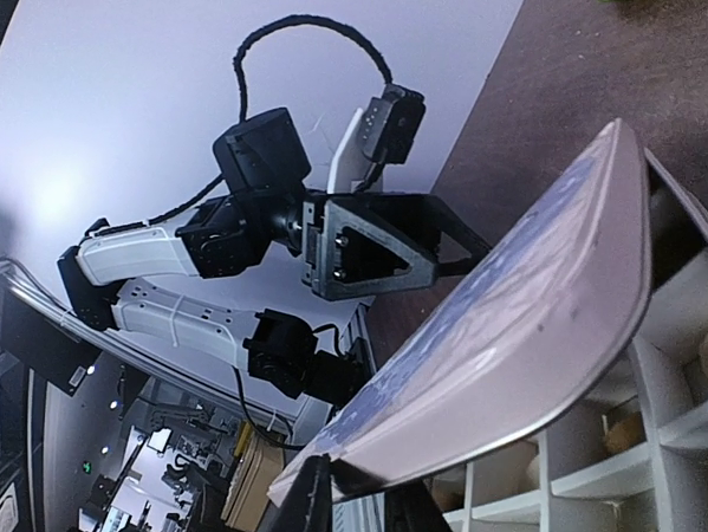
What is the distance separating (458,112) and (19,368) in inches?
160.72

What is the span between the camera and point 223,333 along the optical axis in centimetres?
45.3

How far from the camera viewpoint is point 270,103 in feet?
2.010

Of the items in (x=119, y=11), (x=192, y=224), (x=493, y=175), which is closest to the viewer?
(x=192, y=224)

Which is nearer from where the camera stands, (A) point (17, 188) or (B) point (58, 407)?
(A) point (17, 188)

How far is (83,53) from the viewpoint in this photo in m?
0.544

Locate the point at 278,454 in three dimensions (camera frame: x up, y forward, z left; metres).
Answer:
(-0.360, 0.700, 0.143)

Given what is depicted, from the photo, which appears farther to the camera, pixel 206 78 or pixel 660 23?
pixel 206 78

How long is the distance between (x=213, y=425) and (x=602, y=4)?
143.6 cm

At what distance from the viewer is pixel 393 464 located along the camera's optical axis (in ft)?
0.241

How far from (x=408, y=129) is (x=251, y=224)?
16.2 cm

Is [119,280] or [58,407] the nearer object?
[119,280]

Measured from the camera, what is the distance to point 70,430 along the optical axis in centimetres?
322.7

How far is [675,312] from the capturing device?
0.346ft

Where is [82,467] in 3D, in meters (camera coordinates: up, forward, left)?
(-2.238, 3.327, 2.981)

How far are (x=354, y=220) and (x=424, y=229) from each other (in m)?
0.078

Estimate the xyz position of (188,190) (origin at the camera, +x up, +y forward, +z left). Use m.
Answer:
(0.126, 0.631, 0.279)

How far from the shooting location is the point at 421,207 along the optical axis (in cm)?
29.5

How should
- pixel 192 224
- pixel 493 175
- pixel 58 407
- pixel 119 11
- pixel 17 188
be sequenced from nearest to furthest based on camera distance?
1. pixel 192 224
2. pixel 493 175
3. pixel 119 11
4. pixel 17 188
5. pixel 58 407

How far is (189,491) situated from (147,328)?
301.2 centimetres

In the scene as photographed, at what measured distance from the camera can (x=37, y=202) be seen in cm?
60.6

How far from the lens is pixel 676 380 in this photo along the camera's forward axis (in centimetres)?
11.0

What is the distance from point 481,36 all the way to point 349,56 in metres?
0.238
